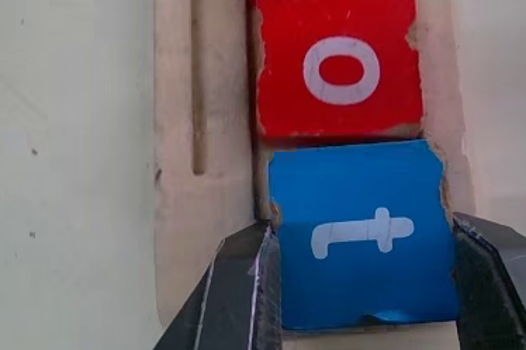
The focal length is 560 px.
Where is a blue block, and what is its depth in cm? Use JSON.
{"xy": [364, 231], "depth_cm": 9.3}
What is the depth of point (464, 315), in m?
0.09
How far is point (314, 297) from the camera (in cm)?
9.2
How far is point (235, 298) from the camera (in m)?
0.07
